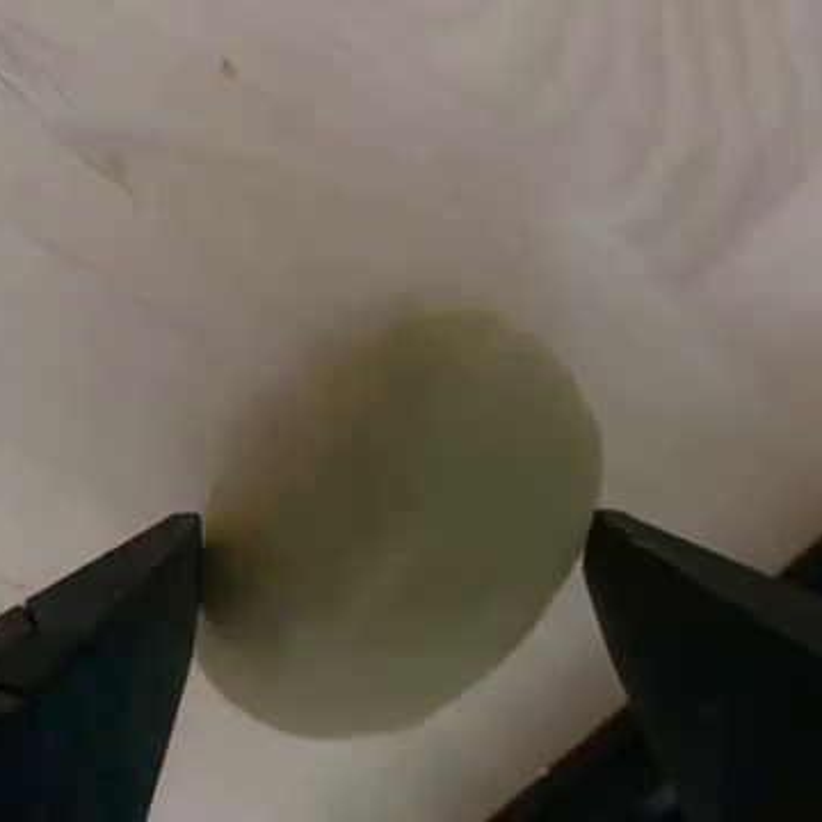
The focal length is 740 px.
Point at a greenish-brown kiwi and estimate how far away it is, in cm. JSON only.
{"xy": [409, 526], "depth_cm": 11.1}
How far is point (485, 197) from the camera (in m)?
0.120
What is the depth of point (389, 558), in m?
0.110
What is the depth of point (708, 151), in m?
0.120
